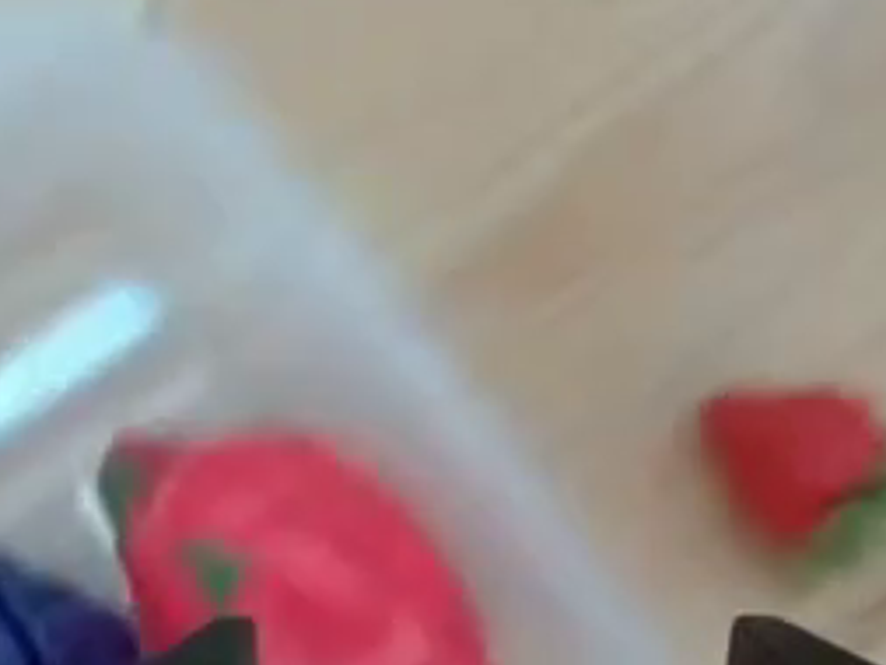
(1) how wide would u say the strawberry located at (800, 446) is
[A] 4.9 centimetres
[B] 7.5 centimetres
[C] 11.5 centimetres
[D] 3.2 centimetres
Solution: D
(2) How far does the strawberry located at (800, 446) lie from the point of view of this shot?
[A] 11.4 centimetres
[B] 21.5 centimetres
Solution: B
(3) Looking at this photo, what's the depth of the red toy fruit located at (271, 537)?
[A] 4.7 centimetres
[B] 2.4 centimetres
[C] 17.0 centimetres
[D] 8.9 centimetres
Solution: C
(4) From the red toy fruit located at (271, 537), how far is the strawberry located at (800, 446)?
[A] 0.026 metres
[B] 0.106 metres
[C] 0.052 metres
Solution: B
